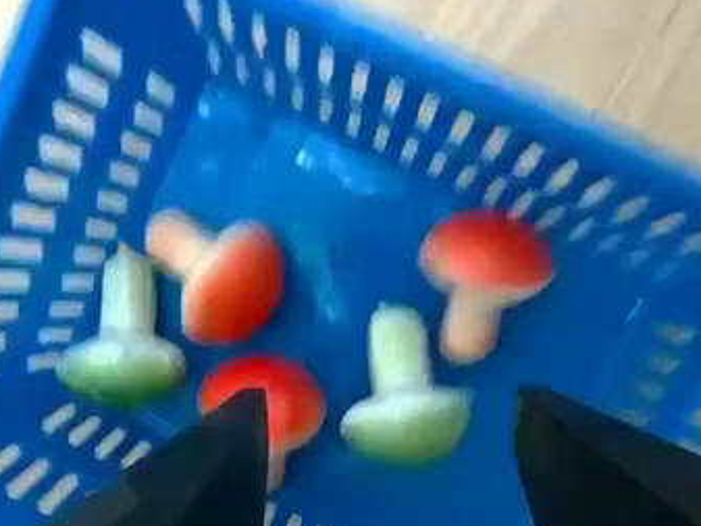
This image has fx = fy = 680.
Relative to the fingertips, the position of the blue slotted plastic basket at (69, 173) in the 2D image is higher.
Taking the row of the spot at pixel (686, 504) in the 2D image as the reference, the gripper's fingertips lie above it.
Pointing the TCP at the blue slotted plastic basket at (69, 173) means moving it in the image up.
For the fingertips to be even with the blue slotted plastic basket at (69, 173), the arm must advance 4 cm.
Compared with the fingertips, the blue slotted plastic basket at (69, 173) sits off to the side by 6 cm left.
